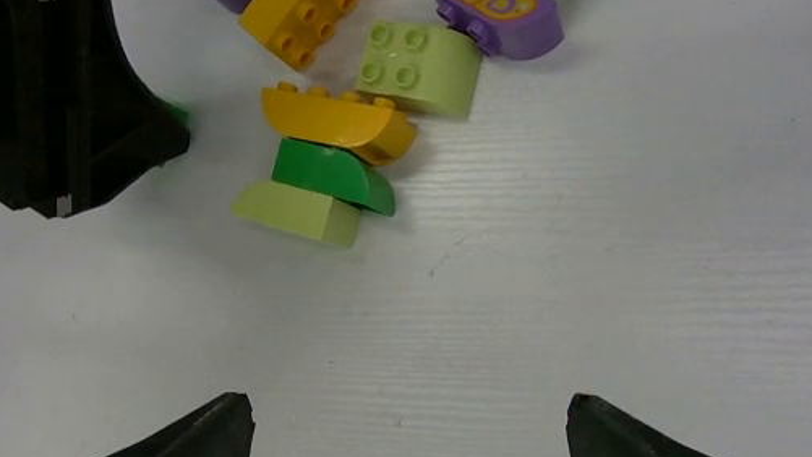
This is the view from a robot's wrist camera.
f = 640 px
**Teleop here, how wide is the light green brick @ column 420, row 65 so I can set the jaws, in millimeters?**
Close to 49mm.

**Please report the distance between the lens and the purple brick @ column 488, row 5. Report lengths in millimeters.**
That's 244mm.

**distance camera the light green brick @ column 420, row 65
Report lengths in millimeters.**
Roughly 264mm from the viewpoint.

